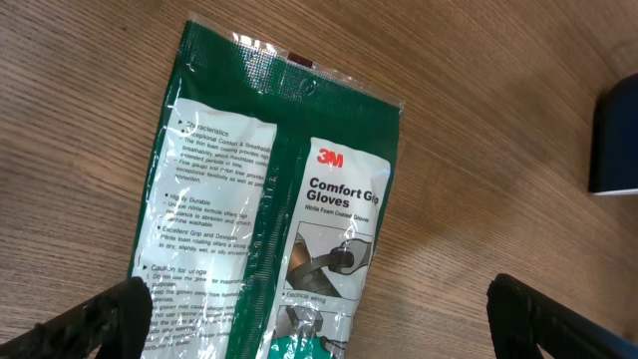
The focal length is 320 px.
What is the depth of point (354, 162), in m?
0.192
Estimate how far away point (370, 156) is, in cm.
19.9
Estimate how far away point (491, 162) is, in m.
0.266
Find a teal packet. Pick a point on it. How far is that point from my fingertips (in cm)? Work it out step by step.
Where the fingertips would meet: at (316, 294), depth ~ 9.5 cm
Teal packet: at (273, 155), depth ~ 17.2 cm
Ahead = object depth - fingertip depth = 17.2 - 9.5 = 7.7 cm
Right of the fingertips ~ -2.4 cm
Down from the fingertips ~ -4.7 cm
Total distance = sqrt(ahead**2 + right**2 + down**2) = sqrt(7.7**2 + (-2.4)**2 + (-4.7)**2) = 9.3 cm
